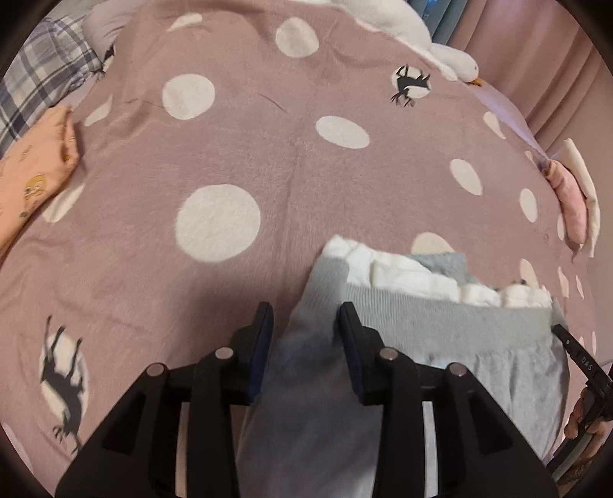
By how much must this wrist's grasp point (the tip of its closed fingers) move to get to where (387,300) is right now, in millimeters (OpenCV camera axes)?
(51, -4, 10)

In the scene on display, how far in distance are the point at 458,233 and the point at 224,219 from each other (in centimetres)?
24.0

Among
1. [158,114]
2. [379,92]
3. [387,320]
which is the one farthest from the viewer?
[379,92]

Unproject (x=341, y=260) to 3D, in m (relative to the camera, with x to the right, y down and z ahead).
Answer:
(0.022, 0.006, 0.154)

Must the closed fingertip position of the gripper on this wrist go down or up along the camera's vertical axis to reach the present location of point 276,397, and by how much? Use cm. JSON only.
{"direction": "down", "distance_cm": 4.4}

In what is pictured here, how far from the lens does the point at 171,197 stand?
0.560 feet

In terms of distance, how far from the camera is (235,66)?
0.231m

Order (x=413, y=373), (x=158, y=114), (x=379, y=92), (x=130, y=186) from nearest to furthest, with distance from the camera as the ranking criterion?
1. (x=413, y=373)
2. (x=130, y=186)
3. (x=158, y=114)
4. (x=379, y=92)

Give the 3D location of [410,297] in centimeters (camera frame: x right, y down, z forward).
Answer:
(6.8, 3.1, 14.3)

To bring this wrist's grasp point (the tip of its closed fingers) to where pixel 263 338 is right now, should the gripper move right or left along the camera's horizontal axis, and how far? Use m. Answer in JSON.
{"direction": "left", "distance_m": 0.019}

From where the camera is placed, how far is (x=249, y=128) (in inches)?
8.88

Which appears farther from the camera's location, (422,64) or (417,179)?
(422,64)

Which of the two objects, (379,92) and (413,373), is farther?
(379,92)

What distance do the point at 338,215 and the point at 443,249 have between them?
0.378ft

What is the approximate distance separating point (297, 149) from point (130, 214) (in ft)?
0.560

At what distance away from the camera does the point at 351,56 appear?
27.1 centimetres

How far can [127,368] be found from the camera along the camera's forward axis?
0.105 metres

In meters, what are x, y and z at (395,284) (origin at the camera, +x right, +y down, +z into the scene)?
(0.059, 0.022, 0.149)

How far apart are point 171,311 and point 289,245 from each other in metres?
0.097

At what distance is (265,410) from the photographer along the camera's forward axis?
10.3cm

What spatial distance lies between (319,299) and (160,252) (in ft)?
0.390

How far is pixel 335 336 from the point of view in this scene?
0.396ft

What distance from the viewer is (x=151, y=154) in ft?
0.604

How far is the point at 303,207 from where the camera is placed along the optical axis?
0.192 m

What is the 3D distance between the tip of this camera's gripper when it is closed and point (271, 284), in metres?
0.038

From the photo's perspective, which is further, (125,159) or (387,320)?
(125,159)

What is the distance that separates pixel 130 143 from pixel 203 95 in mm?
106
